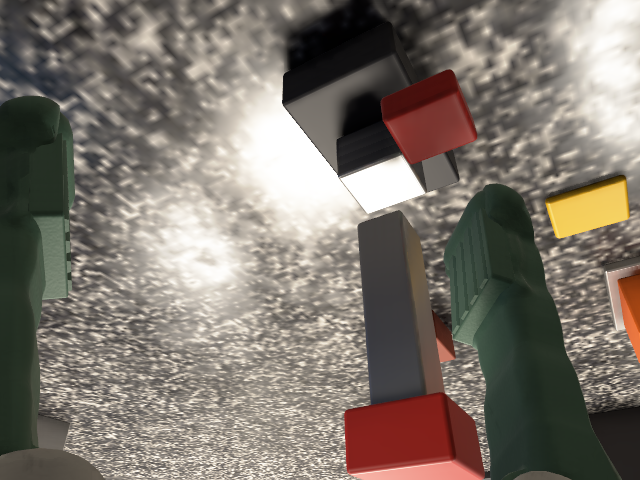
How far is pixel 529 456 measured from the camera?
7.9cm

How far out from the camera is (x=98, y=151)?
0.990ft

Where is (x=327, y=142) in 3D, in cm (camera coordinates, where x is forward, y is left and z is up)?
(26.5, -0.4, 5.1)

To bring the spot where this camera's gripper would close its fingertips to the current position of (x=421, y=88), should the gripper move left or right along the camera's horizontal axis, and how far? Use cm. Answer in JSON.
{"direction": "right", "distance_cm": 4.4}

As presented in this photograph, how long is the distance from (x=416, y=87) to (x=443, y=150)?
0.025m

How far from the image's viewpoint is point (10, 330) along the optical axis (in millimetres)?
69

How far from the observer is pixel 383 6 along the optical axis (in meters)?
0.231

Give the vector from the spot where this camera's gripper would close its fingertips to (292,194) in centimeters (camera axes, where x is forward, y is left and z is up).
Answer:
(20.2, 0.8, 1.7)

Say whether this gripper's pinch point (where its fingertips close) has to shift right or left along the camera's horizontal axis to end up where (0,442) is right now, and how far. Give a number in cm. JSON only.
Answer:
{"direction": "left", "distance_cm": 2.6}

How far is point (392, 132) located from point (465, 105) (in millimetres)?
25

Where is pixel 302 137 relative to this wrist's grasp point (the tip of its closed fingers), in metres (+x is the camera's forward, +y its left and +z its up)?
(0.161, 0.000, 0.047)

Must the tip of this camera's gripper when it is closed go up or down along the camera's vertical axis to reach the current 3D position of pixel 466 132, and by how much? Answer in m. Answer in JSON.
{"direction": "up", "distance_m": 0.023}

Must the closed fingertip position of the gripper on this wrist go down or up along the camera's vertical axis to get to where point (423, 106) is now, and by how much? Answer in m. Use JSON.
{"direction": "up", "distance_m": 0.030}

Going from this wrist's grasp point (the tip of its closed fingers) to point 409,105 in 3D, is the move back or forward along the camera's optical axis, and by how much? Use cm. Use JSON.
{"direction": "forward", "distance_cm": 2.9}

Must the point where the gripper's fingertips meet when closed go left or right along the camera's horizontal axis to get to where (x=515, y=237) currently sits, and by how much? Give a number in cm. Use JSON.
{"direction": "right", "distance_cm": 5.9}

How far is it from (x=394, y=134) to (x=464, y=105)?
0.080 feet

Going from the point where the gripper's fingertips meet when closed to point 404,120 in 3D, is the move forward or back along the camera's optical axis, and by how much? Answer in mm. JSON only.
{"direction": "forward", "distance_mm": 32}

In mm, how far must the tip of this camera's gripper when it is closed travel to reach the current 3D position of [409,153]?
64

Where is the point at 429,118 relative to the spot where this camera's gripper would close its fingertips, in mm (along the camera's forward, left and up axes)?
(31, -47, 27)

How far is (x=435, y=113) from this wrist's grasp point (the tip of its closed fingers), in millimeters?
63
